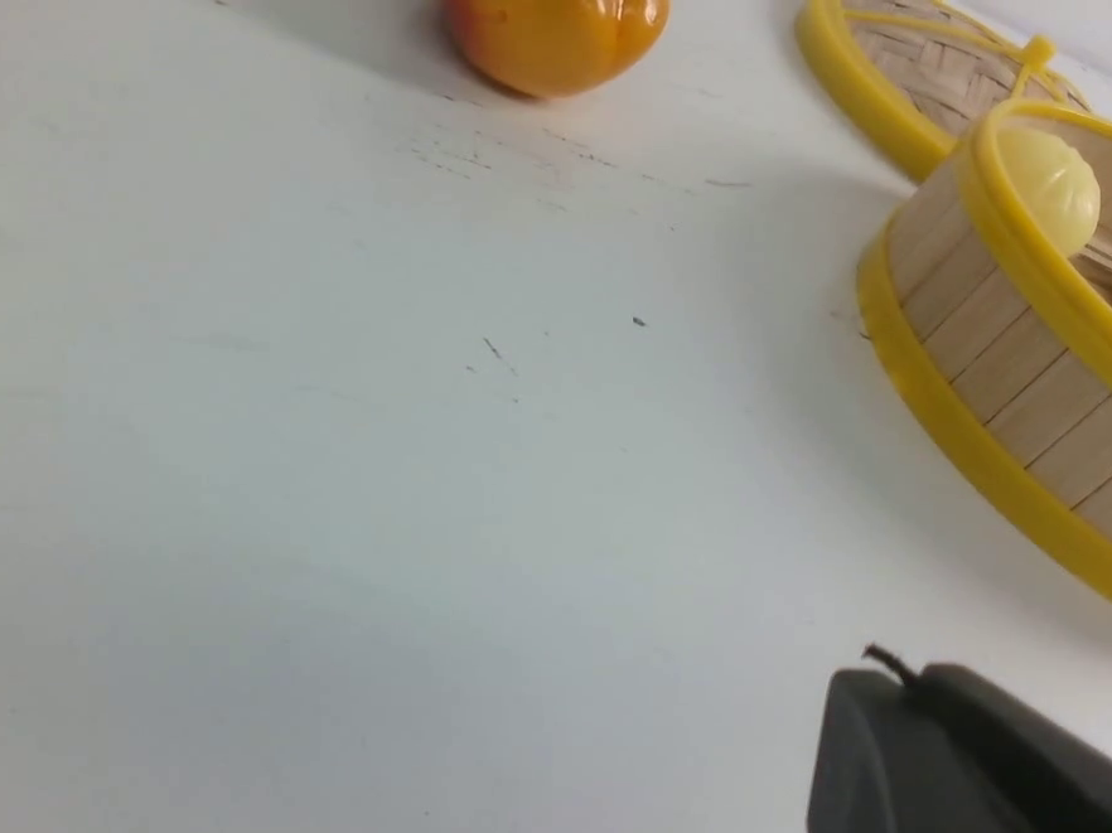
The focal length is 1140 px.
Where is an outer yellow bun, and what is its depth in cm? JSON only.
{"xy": [1053, 178], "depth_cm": 41.1}
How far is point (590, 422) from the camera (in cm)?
30.9
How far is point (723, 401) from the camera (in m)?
0.342
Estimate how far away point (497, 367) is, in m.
0.307
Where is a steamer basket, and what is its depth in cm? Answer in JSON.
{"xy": [1092, 442], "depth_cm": 34.5}
